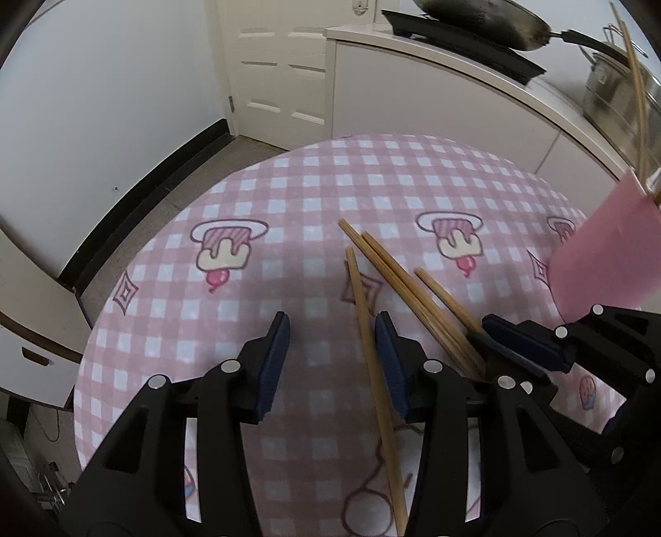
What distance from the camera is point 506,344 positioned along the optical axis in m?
0.101

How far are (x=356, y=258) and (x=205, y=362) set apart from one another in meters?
0.103

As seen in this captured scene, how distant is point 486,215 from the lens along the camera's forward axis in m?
0.172

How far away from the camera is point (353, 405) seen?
0.347 ft

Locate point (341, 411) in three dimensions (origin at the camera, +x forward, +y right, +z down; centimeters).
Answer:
(10.4, 0.4, 7.4)

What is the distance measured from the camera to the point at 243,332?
123 mm

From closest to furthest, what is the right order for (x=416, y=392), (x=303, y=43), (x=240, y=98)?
(x=416, y=392) → (x=303, y=43) → (x=240, y=98)

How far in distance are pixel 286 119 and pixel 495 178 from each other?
47.04 inches

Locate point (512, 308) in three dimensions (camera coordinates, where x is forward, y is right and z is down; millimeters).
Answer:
(132, 116, 34)

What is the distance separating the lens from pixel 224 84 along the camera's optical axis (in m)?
1.099

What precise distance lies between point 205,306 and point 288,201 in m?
0.088

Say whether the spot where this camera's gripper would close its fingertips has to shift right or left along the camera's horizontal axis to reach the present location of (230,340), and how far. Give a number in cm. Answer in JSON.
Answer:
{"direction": "left", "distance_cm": 5.3}

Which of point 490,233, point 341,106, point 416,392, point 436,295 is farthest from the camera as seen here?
point 341,106

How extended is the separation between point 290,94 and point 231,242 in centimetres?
114.1

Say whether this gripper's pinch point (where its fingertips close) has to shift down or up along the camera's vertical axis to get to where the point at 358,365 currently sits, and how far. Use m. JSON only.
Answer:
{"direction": "down", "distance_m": 0.019}

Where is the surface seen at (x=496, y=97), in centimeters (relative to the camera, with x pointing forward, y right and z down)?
(25.4, 23.3, -22.4)

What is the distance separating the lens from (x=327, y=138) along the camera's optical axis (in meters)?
0.495

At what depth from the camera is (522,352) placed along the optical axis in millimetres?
91

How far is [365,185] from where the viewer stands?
0.181 meters

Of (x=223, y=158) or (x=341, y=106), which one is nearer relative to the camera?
(x=341, y=106)

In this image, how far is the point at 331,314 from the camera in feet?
0.427

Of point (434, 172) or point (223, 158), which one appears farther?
point (223, 158)

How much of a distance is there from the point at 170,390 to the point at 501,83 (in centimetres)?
43.6

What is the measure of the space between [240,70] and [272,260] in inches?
53.08

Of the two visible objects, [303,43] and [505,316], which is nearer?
[505,316]

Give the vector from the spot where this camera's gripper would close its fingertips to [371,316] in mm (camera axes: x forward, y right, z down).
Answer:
(0, 21, -3)

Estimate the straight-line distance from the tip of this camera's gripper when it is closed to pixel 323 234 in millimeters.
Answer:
55
